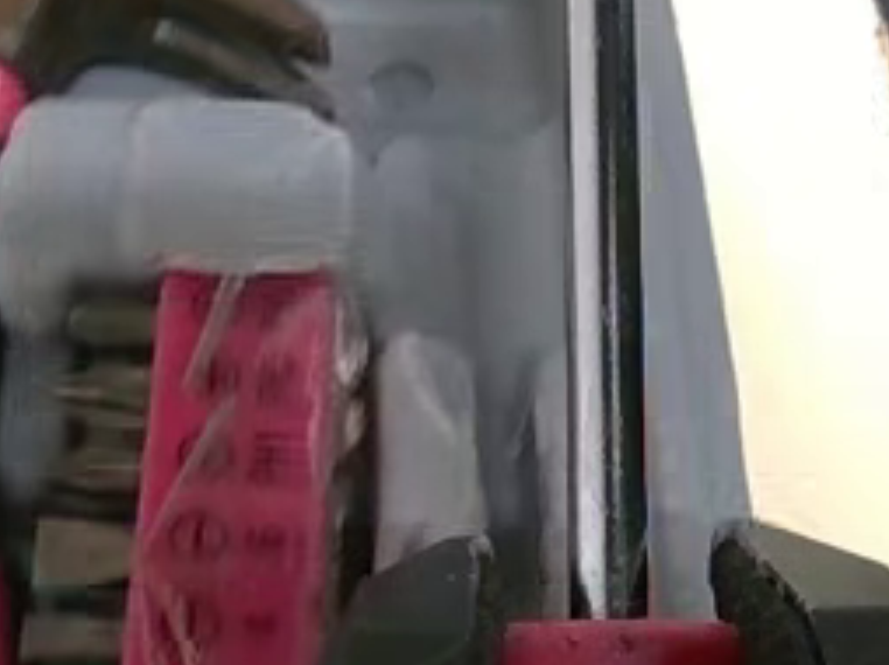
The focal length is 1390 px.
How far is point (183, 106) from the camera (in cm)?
14.1
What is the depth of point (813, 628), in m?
0.076
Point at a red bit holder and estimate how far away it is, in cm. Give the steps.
Position in the image: (218, 505)
Edges: (138, 519), (326, 540)
Apparent span = √((326 - 138)² + (540 - 519)²) = 189 px
Physical span ≈ 1.6 cm
Depth = focal length · physical span / apparent span = 1390 · 1.6 / 189 = 11.8 cm
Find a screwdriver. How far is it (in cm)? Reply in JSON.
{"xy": [600, 155], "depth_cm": 10.5}
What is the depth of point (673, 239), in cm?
14.1
